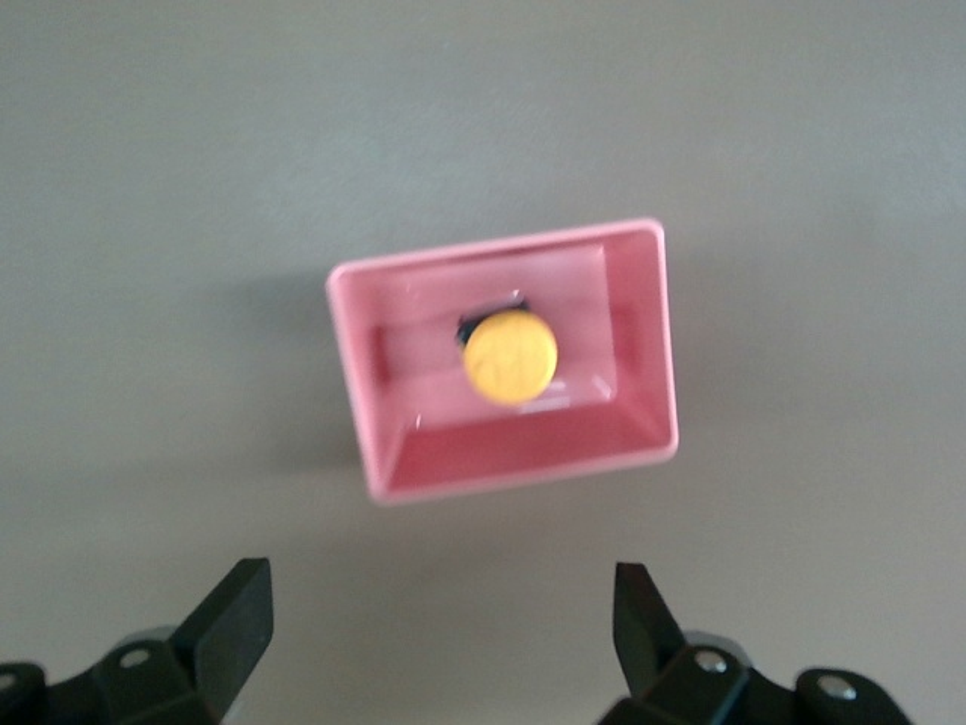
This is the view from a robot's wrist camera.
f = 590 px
**Question:** If an object sitting exactly at the photo's centre swapped places with the bin at pixel (634,422), which way would the bin at pixel (634,422) move, right or left?
**Answer:** left

**Question:** Compared with panning right, does panning the camera left carry more or less chance of the bin at pixel (634,422) blocking the middle of the view?
**Answer:** less

